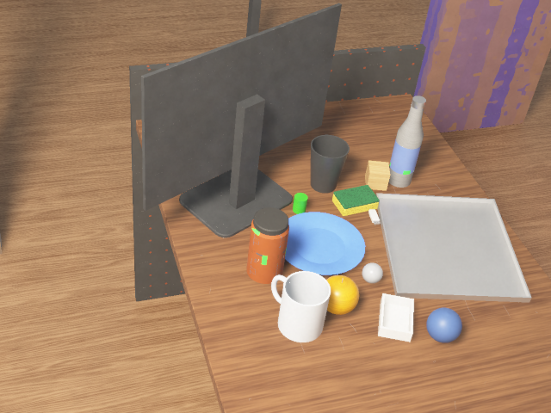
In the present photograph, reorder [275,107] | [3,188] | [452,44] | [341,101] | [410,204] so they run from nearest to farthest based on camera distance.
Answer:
[275,107], [410,204], [341,101], [3,188], [452,44]

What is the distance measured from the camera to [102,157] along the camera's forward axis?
9.681 feet

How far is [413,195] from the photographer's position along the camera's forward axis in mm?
1859

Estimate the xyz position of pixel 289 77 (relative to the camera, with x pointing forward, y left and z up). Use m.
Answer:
(1.684, -0.030, 0.272)

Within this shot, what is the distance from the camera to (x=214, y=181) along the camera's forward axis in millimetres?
1832

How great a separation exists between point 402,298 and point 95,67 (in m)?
2.214

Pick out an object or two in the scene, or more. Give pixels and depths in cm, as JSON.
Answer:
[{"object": "cup", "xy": [325, 166], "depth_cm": 179.3}, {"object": "cylinder", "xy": [300, 203], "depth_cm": 177.0}]

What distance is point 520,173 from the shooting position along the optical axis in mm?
3131

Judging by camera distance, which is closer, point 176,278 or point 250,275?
point 250,275

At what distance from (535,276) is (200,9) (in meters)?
2.597

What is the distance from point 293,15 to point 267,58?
2414 millimetres

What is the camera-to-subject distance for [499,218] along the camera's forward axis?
6.009ft

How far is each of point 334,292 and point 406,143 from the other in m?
0.458

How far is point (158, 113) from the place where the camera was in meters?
1.463

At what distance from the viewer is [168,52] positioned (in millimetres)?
3552

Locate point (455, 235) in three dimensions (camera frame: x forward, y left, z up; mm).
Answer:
(1786, -402, -65)

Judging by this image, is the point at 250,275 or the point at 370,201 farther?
the point at 370,201

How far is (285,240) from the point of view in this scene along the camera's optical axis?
1.555 m
